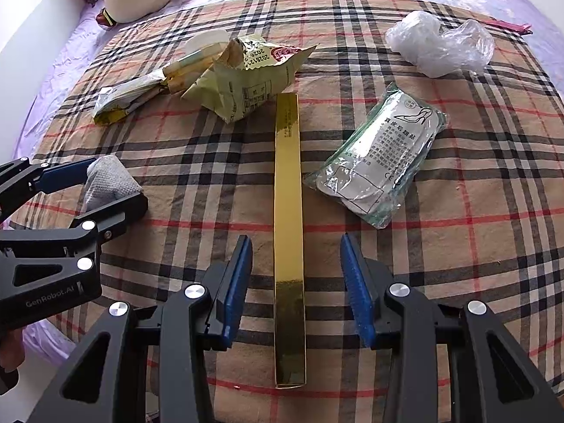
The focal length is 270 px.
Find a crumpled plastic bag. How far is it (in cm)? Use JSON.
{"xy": [439, 45], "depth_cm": 14.8}
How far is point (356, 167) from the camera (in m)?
0.140
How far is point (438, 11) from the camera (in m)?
0.229
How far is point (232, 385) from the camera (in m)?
0.098
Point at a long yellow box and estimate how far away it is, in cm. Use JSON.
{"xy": [288, 217], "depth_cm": 12.5}
